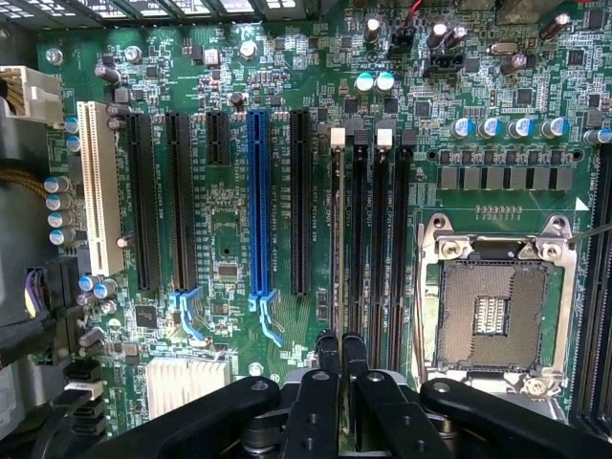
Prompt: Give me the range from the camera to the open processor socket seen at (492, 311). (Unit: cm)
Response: 18.8 cm

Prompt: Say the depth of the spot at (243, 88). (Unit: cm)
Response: 18.4 cm

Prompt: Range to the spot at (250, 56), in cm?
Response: 18.0 cm

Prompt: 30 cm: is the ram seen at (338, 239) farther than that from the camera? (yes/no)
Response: no

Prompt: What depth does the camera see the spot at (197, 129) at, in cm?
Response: 18.9 cm

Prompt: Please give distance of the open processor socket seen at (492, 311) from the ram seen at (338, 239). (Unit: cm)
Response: 8.6 cm

